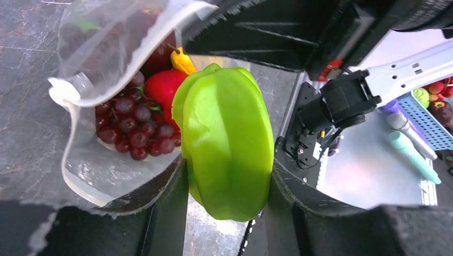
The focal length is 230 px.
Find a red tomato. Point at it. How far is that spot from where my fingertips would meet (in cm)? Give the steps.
Where the fingertips would meet: pixel (227, 157), depth ≈ 14.9 cm
Red tomato: pixel (162, 84), depth ≈ 28.2 cm
Ahead = object depth - fingertip depth = 28.2 - 14.9 = 13.3 cm
Right of the fingertips ≈ -8.1 cm
Down from the fingertips ≈ -7.3 cm
Total distance = √(ahead² + right² + down²) = √(13.3² + (-8.1)² + (-7.3)²) = 17.2 cm
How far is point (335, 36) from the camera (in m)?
0.122
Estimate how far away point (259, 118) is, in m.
0.104
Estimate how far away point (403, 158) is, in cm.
67.0
